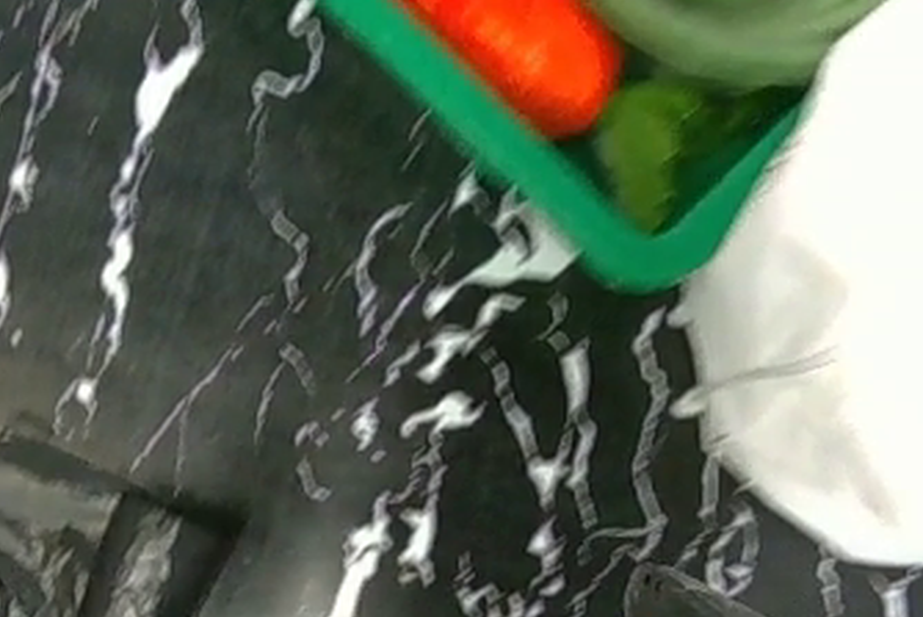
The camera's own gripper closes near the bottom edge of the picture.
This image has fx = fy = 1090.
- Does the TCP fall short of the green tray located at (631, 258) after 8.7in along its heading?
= no
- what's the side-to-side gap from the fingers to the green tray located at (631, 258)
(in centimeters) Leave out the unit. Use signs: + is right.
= 7.7
